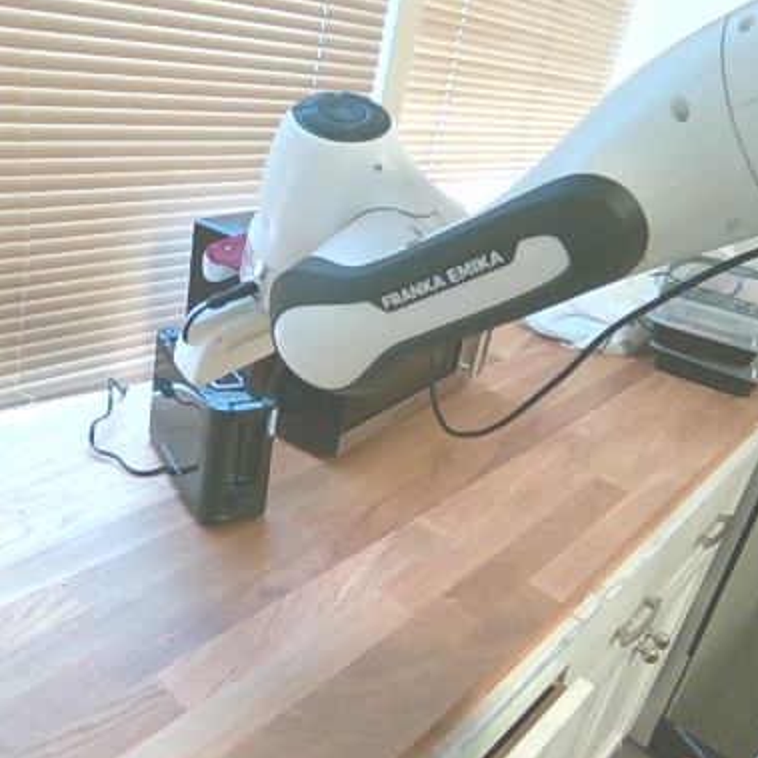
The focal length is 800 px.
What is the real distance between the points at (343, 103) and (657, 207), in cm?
24.8
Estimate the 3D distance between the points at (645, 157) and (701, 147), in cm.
2.4
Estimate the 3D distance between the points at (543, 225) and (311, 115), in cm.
20.9
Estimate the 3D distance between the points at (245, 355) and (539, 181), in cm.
34.9
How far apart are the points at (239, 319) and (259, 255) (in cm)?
5.8
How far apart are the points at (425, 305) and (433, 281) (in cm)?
1.7
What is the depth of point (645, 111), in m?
0.39
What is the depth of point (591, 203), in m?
0.39
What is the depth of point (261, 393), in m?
0.80
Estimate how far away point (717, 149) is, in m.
0.37
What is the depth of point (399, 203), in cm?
55.1
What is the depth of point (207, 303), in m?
0.63
